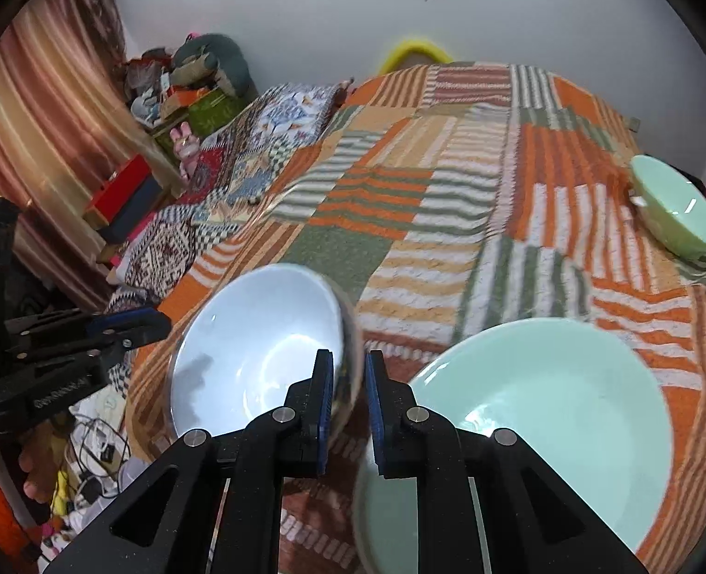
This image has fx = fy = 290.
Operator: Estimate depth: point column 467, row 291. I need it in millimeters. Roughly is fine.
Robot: 189 mm
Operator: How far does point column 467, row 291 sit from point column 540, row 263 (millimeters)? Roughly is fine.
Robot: 67 mm
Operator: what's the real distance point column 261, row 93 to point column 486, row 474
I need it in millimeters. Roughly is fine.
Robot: 1836 mm
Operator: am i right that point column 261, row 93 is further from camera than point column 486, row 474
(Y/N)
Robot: Y
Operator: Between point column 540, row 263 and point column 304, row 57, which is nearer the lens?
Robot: Point column 540, row 263
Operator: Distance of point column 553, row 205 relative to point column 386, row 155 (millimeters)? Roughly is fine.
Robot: 230 mm
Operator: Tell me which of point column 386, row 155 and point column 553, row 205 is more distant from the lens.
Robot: Point column 386, row 155
